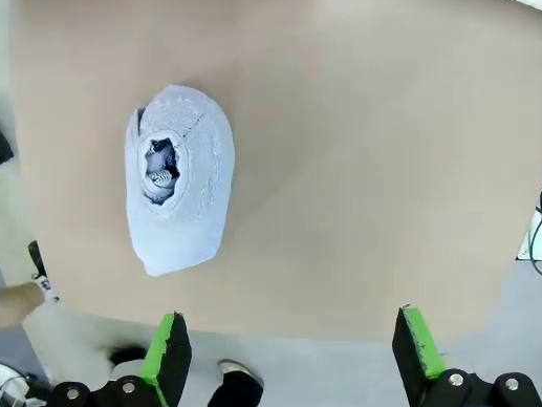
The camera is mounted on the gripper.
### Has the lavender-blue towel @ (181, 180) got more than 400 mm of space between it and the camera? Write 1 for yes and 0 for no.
0

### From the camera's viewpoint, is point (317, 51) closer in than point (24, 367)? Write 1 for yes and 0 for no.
1

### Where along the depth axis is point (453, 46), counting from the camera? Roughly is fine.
301 mm

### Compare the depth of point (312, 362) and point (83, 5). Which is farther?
Point (312, 362)

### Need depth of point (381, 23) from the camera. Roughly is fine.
297 mm

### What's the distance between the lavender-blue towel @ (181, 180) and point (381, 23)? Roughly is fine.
238 mm

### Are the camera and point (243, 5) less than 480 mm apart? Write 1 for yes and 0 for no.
1

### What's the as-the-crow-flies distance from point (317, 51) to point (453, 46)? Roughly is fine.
128 mm

